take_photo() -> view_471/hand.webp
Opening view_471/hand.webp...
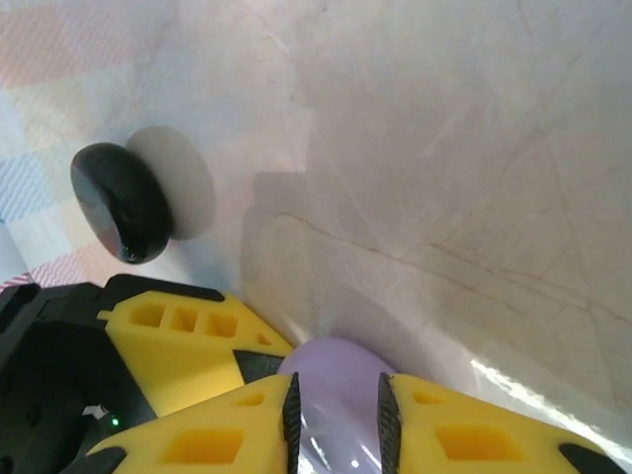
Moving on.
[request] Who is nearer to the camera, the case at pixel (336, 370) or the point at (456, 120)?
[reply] point at (456, 120)
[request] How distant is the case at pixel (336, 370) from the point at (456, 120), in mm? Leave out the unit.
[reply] 69
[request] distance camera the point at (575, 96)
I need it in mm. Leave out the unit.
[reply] 59
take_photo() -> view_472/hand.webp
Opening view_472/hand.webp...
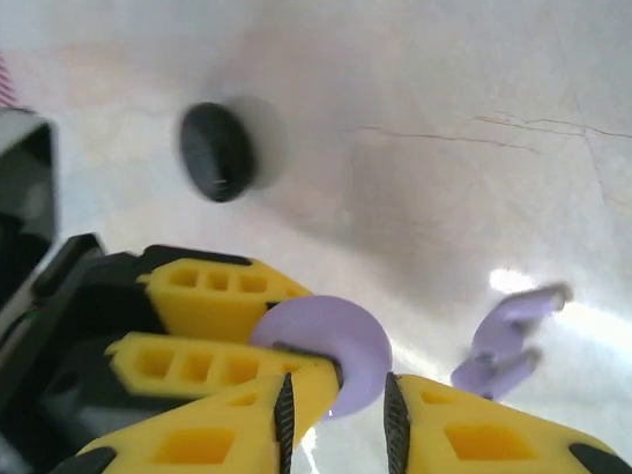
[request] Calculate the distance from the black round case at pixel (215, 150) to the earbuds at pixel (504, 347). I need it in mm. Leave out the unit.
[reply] 145
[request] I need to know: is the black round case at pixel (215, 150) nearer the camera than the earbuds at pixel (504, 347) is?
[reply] No.
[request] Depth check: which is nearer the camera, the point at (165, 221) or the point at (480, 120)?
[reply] point at (480, 120)
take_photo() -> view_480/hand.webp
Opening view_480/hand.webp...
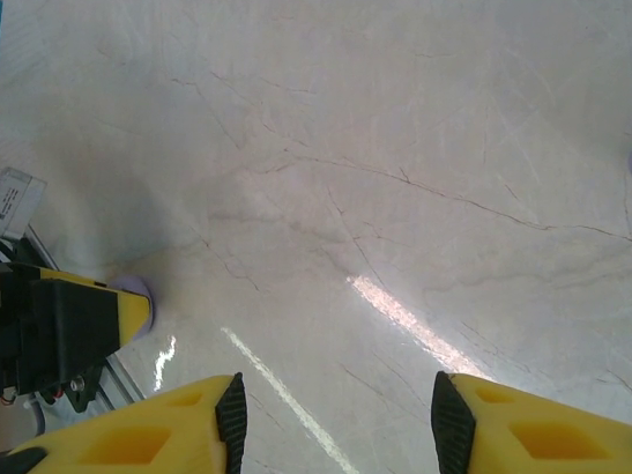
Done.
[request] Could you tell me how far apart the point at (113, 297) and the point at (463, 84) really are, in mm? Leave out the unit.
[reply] 246
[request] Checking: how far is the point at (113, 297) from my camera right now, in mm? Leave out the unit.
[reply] 298
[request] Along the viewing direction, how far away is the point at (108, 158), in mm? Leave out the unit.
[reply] 370
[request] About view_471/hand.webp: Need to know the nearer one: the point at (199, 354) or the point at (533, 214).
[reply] point at (533, 214)
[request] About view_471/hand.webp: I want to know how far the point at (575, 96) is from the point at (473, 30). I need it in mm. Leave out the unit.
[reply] 17
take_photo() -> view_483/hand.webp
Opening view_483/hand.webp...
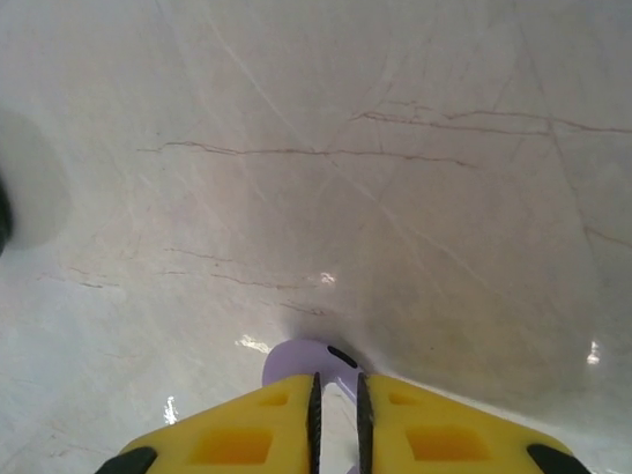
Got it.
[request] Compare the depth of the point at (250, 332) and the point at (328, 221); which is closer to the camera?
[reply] point at (328, 221)
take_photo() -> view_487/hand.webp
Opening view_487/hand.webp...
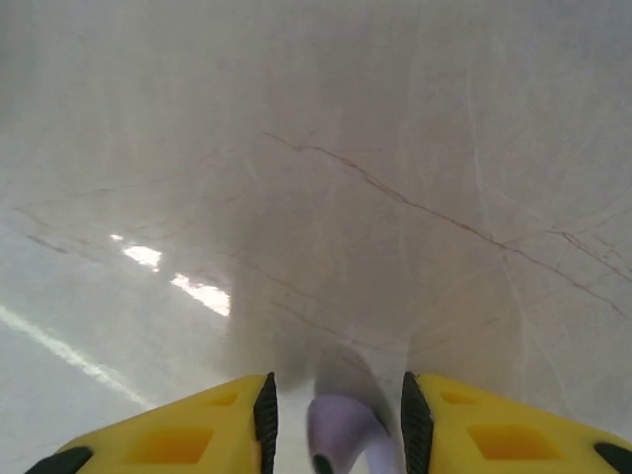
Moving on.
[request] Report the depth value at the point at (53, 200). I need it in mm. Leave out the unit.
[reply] 93
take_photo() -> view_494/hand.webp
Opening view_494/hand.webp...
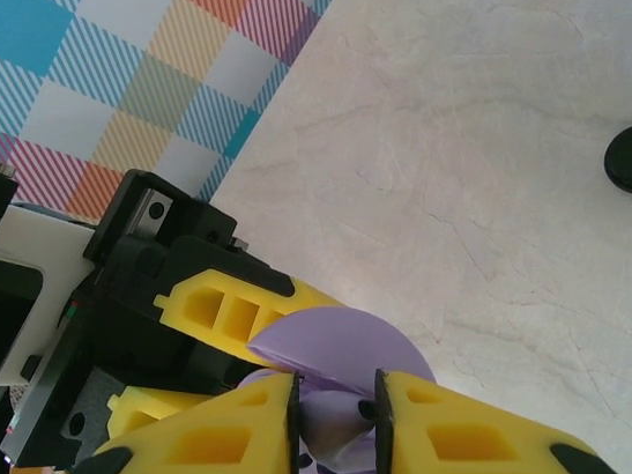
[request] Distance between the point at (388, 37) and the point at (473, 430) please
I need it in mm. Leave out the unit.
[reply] 517
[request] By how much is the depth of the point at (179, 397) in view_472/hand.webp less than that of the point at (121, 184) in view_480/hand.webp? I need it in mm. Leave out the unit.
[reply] 240
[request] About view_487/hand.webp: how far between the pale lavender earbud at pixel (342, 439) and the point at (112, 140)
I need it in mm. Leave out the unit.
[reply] 74
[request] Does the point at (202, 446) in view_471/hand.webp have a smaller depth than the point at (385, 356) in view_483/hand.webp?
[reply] Yes.
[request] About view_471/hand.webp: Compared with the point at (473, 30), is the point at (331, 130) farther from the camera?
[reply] Yes.
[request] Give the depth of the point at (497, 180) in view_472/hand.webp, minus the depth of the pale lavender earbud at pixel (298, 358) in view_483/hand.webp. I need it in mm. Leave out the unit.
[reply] 25
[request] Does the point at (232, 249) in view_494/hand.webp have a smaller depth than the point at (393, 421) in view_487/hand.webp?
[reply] No.
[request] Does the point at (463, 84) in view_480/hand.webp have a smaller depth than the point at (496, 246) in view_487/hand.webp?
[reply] No.
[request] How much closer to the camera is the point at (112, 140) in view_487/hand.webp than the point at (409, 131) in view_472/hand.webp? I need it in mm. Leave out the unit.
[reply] 61
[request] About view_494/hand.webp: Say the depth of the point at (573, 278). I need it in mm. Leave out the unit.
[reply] 319
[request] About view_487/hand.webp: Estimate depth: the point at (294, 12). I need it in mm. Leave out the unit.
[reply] 74
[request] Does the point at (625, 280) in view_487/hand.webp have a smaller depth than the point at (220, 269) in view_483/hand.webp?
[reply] Yes.
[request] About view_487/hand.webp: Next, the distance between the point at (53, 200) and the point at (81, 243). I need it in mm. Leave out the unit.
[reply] 10
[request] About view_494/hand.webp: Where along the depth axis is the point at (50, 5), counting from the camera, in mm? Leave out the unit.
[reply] 520
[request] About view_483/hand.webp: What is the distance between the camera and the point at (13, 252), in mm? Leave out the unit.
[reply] 149
